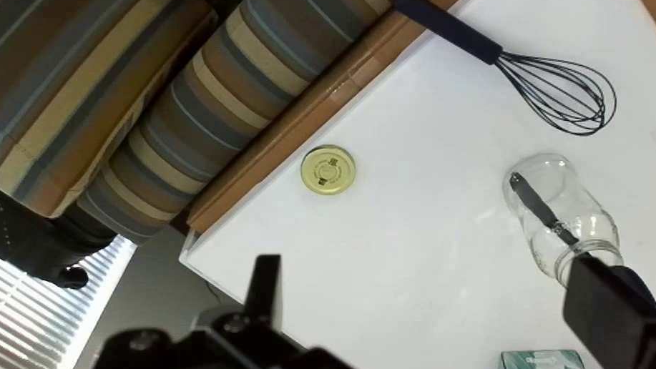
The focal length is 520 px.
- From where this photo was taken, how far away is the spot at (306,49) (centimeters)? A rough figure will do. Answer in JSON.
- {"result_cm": 63}
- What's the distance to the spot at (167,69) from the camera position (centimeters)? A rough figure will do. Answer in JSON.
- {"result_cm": 70}
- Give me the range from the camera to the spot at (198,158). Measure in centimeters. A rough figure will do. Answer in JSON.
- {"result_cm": 71}
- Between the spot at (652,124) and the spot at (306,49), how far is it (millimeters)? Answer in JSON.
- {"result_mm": 412}
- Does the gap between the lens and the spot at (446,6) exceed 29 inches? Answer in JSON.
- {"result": false}
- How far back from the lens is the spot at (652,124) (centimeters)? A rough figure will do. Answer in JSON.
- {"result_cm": 61}
